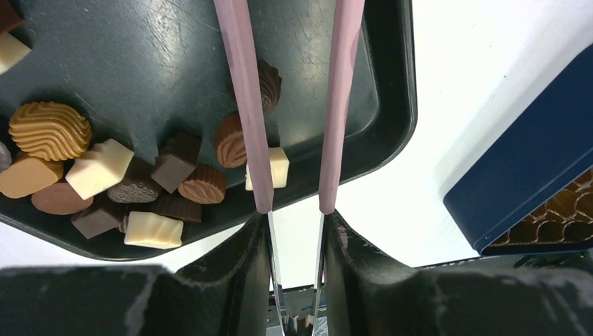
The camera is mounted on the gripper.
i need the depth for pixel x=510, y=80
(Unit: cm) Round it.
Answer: 21
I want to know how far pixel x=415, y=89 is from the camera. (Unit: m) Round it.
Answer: 0.16
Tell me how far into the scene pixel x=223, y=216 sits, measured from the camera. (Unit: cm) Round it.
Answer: 22
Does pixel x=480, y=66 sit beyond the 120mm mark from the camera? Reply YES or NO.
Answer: YES
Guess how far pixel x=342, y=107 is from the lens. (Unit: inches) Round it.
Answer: 4
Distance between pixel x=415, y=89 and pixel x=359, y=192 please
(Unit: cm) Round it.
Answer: 12
